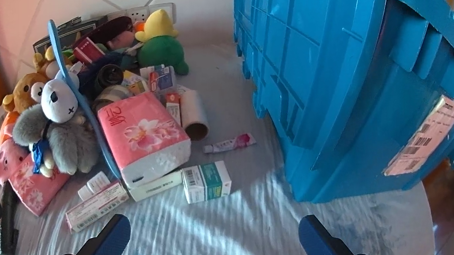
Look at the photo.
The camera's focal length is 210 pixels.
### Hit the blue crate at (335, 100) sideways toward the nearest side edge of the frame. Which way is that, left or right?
right

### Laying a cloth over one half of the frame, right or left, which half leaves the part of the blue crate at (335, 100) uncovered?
left

